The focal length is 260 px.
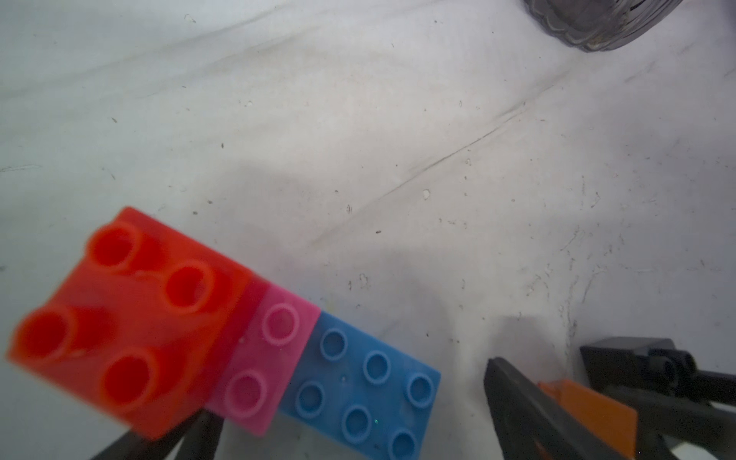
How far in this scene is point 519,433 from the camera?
0.267ft

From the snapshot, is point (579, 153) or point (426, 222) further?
point (579, 153)

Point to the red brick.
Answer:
[119,318]

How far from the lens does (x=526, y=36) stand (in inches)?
7.26

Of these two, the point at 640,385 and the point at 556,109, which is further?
the point at 556,109

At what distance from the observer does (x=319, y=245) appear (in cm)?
11.8

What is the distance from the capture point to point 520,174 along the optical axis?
0.147 m

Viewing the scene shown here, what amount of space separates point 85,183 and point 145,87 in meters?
0.052

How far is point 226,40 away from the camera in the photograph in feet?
0.473

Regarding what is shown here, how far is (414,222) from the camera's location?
12.8 cm

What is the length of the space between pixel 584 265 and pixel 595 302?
0.058ft

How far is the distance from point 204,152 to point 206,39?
0.068 meters

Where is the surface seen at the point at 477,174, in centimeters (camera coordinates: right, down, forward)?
(6.4, -2.7, 14.2)

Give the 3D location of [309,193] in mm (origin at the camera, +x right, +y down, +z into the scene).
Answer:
(-25, -15, 125)

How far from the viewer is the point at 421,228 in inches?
5.04

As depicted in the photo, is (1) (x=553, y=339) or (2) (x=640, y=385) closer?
(2) (x=640, y=385)

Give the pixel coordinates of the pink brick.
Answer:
(270, 358)

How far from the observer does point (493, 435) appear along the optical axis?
4.16 inches

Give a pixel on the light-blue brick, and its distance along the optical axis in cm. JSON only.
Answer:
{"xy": [367, 382], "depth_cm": 8.2}

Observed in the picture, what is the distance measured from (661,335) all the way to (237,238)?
21.3 cm
